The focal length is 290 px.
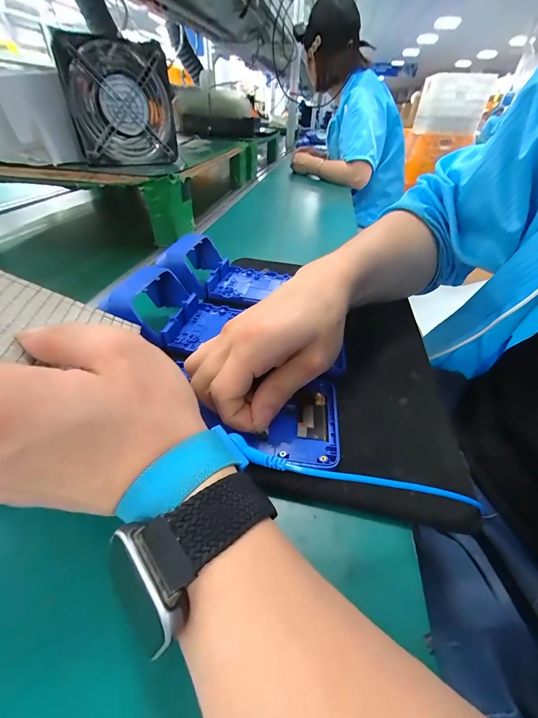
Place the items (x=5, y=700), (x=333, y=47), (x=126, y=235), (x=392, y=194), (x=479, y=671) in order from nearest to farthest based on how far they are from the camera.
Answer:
(x=479, y=671) < (x=5, y=700) < (x=126, y=235) < (x=333, y=47) < (x=392, y=194)

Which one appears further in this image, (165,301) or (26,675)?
(26,675)

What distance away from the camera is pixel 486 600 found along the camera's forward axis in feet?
0.77

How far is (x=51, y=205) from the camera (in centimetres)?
63.3

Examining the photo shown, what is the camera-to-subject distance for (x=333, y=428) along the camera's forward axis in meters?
0.21

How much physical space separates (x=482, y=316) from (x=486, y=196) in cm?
10.6

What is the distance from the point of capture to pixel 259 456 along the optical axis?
14.7cm

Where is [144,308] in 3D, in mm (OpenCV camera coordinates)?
(-136, -55, 321)

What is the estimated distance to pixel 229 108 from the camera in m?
0.95

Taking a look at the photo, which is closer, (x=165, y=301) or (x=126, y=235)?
(x=165, y=301)

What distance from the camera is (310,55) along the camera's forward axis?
974 mm

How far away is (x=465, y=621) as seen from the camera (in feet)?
0.76

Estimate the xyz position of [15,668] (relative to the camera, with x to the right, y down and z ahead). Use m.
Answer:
(-0.345, 0.421, 0.400)

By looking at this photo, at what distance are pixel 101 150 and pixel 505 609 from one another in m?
0.74

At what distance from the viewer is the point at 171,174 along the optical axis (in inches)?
17.08

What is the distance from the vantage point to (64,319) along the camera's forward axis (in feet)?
0.57

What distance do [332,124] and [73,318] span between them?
49.60 inches

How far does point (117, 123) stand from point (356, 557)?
2.075 ft

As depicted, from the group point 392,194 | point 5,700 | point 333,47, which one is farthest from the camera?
point 392,194

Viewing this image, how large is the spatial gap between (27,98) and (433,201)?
1.829ft

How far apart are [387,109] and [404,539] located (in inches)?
47.82

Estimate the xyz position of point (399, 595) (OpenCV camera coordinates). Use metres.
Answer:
(0.066, 0.119, 0.148)

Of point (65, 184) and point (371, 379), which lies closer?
point (371, 379)
